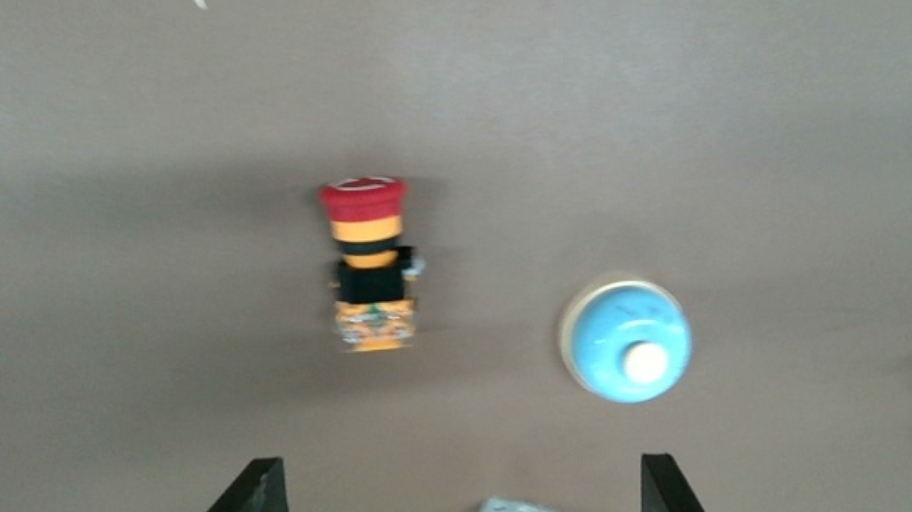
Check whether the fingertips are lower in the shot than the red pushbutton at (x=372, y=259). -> yes
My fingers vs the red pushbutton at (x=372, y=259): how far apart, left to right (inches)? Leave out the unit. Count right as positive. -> -1.8
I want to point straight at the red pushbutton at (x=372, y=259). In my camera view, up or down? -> up
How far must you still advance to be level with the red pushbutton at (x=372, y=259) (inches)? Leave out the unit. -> 4.5
